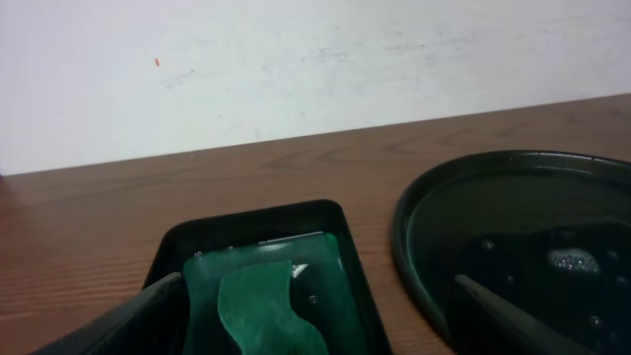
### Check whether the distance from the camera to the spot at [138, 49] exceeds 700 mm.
no

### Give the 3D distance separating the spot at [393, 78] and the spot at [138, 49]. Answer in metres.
approx. 0.442 m

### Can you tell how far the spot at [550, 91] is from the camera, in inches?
approx. 24.8 in

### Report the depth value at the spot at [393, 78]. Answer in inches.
approx. 23.2 in

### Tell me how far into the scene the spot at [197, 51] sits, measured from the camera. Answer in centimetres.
approx. 53.6 cm

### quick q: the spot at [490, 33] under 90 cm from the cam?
yes

